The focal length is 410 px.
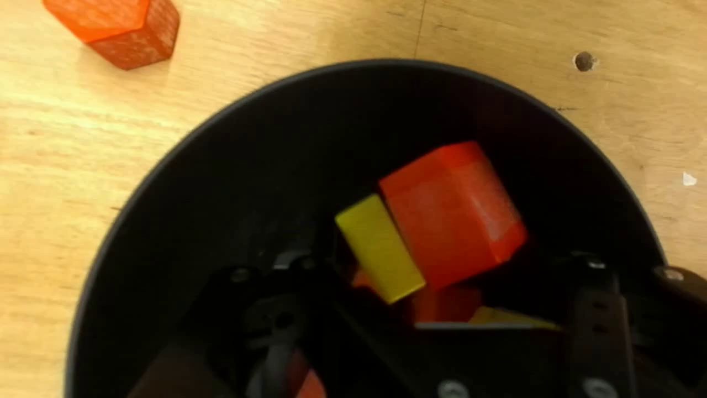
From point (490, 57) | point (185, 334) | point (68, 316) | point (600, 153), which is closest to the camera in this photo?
point (185, 334)

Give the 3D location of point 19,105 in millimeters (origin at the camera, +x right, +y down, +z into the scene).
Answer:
(-137, -39, 166)

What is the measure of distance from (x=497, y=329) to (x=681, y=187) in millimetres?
162

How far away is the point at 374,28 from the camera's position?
0.182 metres

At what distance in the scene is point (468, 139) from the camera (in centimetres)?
13.9

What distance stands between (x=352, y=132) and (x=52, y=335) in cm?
14.7

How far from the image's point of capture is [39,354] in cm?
16.4

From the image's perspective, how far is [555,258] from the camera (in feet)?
0.429

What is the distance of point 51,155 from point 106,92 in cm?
3.4

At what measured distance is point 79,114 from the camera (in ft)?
0.551

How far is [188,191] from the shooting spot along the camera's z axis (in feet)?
0.398

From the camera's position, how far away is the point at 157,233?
0.393ft

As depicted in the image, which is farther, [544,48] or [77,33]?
[544,48]

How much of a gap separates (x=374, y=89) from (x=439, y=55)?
0.080 m

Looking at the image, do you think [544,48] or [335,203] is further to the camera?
[544,48]

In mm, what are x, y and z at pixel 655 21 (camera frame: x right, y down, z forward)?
(145, -87, 196)

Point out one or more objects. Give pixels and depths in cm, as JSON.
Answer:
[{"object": "red block", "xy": [450, 221], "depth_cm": 12.8}, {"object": "yellow block", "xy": [381, 248], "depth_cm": 14.2}]

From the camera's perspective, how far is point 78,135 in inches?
6.60
